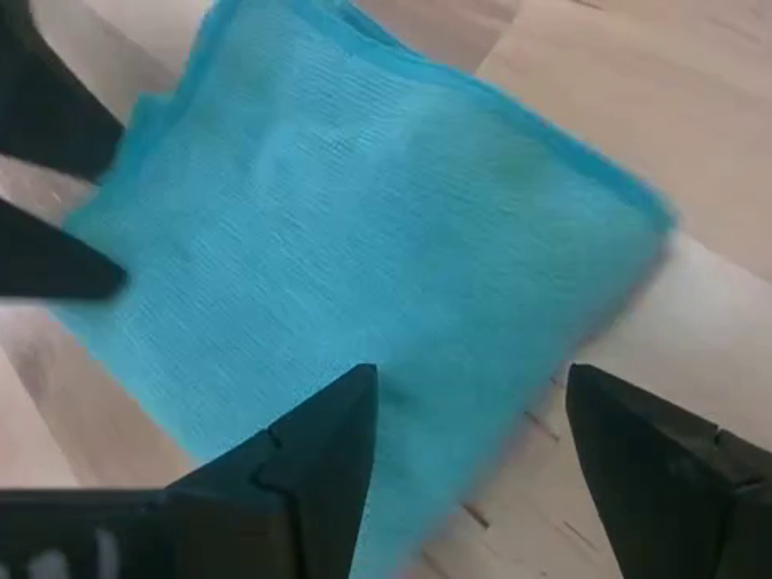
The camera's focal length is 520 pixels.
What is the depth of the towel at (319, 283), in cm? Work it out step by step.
Actual size ≈ 12.6 cm
Edges: (192, 454), (474, 78)
Size in the image = √((474 − 192)² + (454 − 78)²) = 470 px
Depth = focal length × actual size ÷ size in the image = 520 × 12.6 ÷ 470 = 13.9 cm
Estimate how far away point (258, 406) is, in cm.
13.7
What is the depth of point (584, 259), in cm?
12.0
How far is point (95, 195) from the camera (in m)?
0.18
